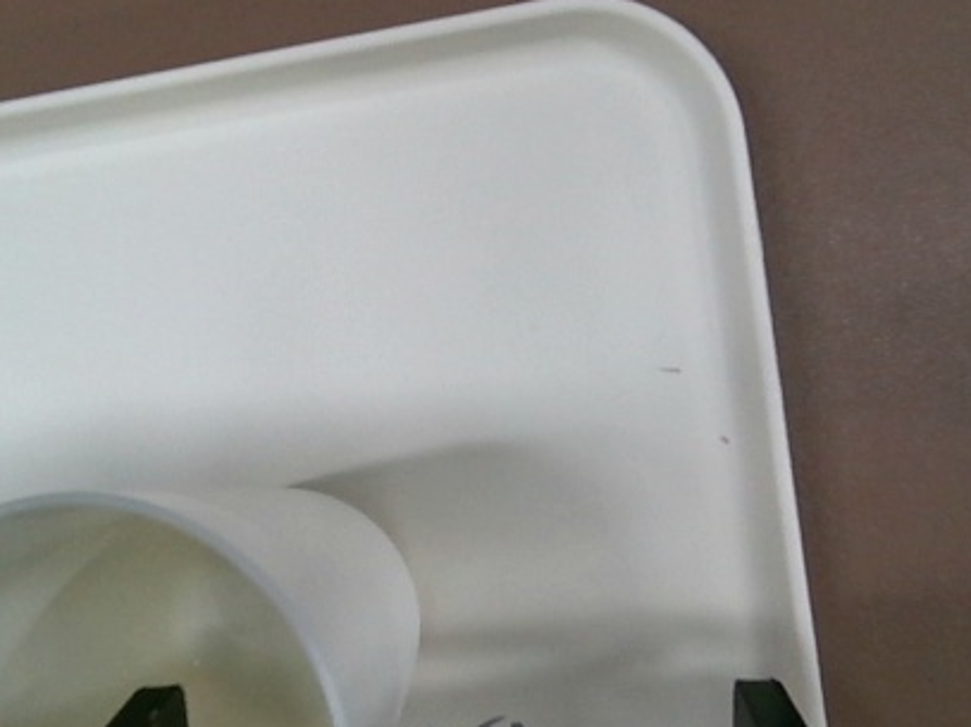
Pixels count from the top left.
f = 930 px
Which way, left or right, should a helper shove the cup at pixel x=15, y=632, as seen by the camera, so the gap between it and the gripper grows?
Left
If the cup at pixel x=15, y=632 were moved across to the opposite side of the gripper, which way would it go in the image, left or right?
Right
